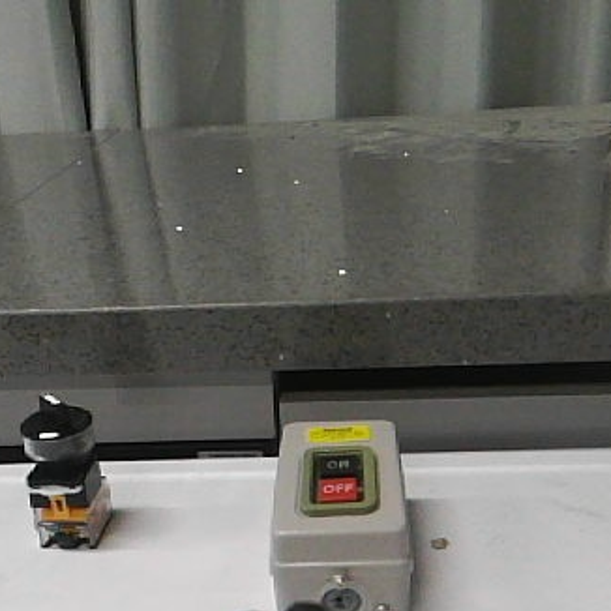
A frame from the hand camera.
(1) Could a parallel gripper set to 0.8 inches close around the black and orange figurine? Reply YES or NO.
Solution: NO
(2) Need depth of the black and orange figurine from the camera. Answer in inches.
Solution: ~17.6 inches
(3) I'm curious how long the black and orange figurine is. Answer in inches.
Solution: ~3.0 inches
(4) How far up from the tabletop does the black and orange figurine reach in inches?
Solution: ~2.6 inches
